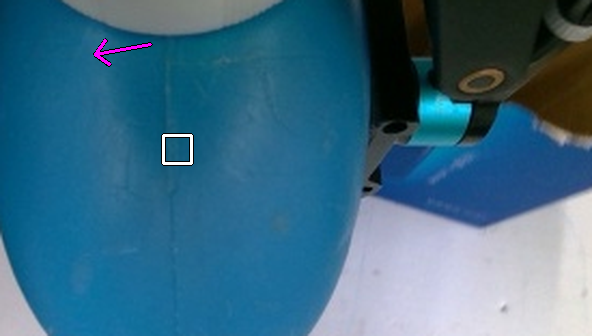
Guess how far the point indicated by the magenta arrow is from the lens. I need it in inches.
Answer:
about 2.4 inches
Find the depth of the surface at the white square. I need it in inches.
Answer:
about 2.5 inches
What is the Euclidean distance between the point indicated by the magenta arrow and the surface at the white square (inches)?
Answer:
about 0.7 inches
